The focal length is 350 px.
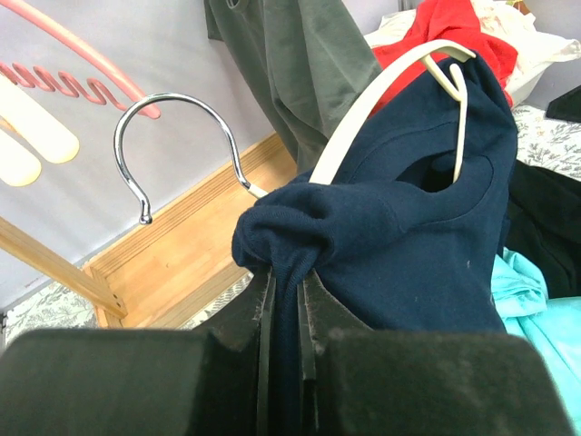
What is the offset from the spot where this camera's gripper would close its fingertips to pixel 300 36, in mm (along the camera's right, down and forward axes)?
(11, -189, 178)

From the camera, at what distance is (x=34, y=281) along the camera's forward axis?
748 millimetres

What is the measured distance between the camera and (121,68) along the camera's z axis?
2.033ft

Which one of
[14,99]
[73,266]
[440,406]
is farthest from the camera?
[73,266]

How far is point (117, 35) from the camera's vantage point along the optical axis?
0.590 meters

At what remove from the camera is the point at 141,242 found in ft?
2.316

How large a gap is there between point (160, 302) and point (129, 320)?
58mm

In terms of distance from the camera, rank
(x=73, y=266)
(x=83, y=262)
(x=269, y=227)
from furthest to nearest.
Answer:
(x=83, y=262), (x=73, y=266), (x=269, y=227)

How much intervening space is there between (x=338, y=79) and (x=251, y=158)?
1.508 ft

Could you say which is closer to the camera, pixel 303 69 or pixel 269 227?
pixel 269 227

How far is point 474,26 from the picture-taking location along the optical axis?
1.907ft

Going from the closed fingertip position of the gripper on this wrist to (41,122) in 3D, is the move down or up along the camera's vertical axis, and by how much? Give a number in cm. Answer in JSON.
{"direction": "up", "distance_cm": 9.0}

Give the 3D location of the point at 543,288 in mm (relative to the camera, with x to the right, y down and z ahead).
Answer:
(241, 66, 333)

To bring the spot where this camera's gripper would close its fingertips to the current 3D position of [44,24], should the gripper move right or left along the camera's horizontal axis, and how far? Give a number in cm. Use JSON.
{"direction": "left", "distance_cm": 18.5}

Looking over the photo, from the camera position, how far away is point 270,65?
36.6cm

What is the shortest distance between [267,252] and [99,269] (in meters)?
0.670

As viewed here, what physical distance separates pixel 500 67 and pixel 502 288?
15.69 inches

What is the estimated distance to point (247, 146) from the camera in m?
0.831

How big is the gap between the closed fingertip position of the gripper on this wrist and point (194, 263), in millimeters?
547

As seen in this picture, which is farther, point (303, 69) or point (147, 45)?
point (147, 45)

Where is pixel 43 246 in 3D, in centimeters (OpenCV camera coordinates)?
(-34.4, 3.7, 48.3)

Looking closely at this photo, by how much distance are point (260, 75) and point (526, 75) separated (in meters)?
0.433

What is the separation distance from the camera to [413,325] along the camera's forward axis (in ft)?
0.520

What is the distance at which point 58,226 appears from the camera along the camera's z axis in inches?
28.31

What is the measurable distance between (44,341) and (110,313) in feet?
2.082

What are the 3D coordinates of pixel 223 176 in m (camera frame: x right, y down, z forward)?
(-0.143, -0.091, 0.741)

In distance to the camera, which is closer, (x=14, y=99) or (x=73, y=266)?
(x=14, y=99)
